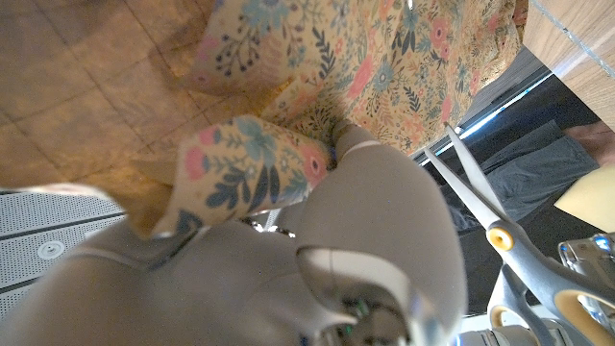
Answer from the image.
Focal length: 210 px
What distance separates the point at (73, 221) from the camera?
It's roughly 102.9 cm from the lens.
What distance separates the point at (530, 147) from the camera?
It's roughly 104.6 cm from the lens.
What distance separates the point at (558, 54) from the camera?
It's roughly 43.6 cm from the lens.
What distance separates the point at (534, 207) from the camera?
It's roughly 95.3 cm from the lens.
